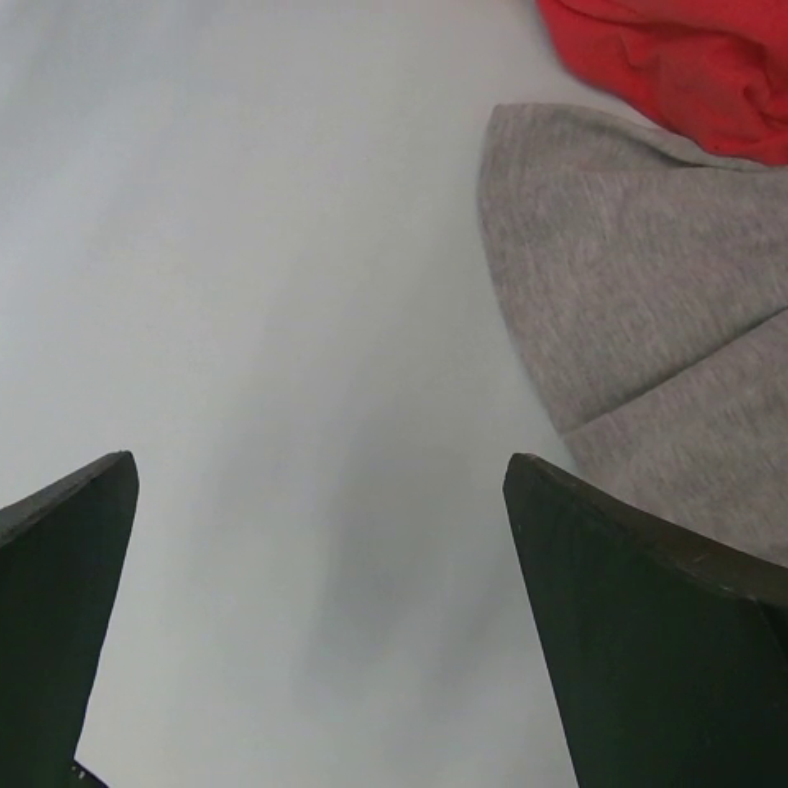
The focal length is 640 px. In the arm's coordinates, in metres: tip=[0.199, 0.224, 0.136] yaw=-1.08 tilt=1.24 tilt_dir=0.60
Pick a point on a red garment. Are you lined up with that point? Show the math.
Red garment: at (737, 74)
Spot straight below the gripper: (417, 533)
Offset right in the image ≈ 0.133 m
Offset up in the image ≈ 0.151 m
Image right, in the arm's axes = (cos(yaw), sin(yaw)) = (cos(-1.08), sin(-1.08)) = (0.471, -0.882)
Image up, in the arm's axes = (-sin(yaw), cos(yaw)) = (0.882, 0.471)
Move = offset right × image right + offset up × image up = 0.133 × (0.471, -0.882) + 0.151 × (0.882, 0.471) = (0.196, -0.046) m
New position = tip + move = (0.199, 0.224) + (0.196, -0.046) = (0.395, 0.178) m
Length of the move = √(0.196² + (-0.046)²) = 0.201 m
Lined up (within 0.02 m)? 0.201 ≥ 0.02, so no
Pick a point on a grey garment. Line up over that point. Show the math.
Grey garment: at (668, 274)
Spot straight below the gripper: (417, 533)
Offset right in the image ≈ 0.104 m
Offset up in the image ≈ 0.089 m
Image right, in the arm's axes = (cos(yaw), sin(yaw)) = (cos(-1.08), sin(-1.08)) = (0.471, -0.882)
Image up, in the arm's axes = (-sin(yaw), cos(yaw)) = (0.882, 0.471)
Move = offset right × image right + offset up × image up = 0.104 × (0.471, -0.882) + 0.089 × (0.882, 0.471) = (0.127, -0.050) m
New position = tip + move = (0.199, 0.224) + (0.127, -0.050) = (0.326, 0.174) m
Length of the move = √(0.127² + (-0.050)²) = 0.136 m
Lined up before moving (within 0.02 m)? 0.136 ≥ 0.02, so no
